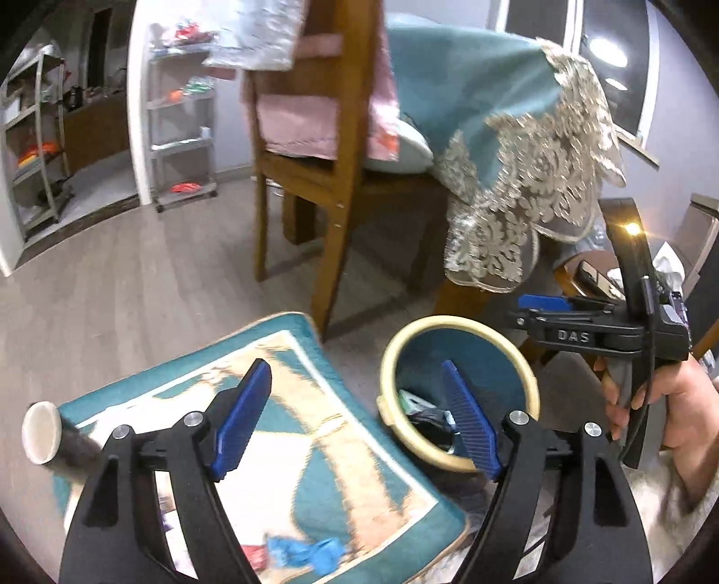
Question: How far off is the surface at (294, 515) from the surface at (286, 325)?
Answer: Somewhere around 286 millimeters.

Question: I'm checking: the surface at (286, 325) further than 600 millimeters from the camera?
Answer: No

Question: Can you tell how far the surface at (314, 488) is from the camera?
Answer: The camera is 260 millimeters from the surface at (314, 488).

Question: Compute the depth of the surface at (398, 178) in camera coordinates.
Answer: The depth is 510 millimeters.

